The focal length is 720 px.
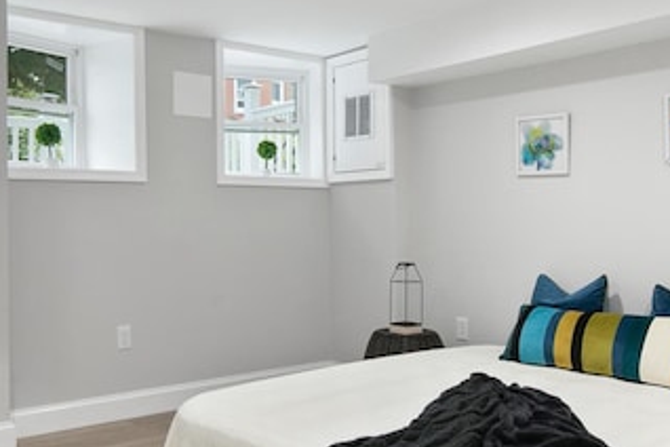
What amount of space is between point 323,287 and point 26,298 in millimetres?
2081

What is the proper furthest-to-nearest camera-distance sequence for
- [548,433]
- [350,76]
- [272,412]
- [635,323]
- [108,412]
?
[350,76]
[108,412]
[635,323]
[272,412]
[548,433]

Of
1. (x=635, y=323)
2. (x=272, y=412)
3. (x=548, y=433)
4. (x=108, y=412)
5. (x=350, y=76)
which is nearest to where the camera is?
(x=548, y=433)

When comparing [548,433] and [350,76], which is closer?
[548,433]

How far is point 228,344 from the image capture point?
4.65 meters

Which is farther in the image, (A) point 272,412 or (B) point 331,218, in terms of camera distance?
(B) point 331,218

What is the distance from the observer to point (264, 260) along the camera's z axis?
4825 millimetres

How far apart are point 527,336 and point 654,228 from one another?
800mm

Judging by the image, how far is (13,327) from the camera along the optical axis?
12.3 ft

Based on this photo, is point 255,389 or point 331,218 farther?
point 331,218

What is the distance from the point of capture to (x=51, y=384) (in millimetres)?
3876

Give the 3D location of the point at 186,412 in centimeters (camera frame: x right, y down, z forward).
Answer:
(-56, 71, 267)

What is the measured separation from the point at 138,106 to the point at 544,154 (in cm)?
233

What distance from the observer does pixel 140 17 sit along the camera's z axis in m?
4.05

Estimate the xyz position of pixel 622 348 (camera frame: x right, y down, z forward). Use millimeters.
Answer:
(1234, 543, 3210)

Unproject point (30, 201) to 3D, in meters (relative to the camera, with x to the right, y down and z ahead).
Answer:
(-1.65, -0.12, 3.82)

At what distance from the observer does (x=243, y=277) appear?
4.72 m

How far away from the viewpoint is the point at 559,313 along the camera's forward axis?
355 centimetres

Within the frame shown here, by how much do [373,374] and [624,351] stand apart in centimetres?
108

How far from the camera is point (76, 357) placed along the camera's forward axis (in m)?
3.97

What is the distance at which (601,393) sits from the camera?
9.68 feet

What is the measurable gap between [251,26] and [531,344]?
2.40 metres

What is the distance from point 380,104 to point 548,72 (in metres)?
1.09
